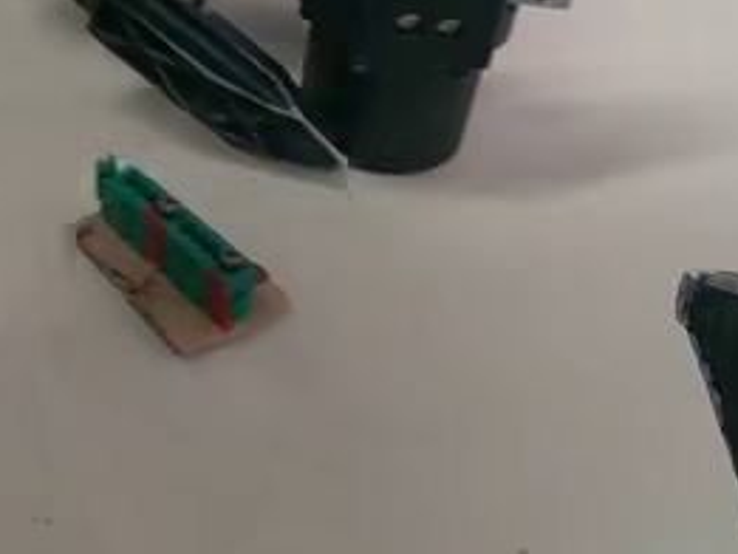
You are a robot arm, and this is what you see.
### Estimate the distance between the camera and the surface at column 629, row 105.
346 millimeters.

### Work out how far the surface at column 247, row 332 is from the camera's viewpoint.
241 millimeters.

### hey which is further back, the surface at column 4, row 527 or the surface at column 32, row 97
The surface at column 32, row 97.

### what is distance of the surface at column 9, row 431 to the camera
210 millimeters.

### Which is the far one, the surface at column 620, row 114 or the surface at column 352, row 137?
The surface at column 620, row 114.

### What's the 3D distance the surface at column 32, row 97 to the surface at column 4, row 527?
136 millimeters.

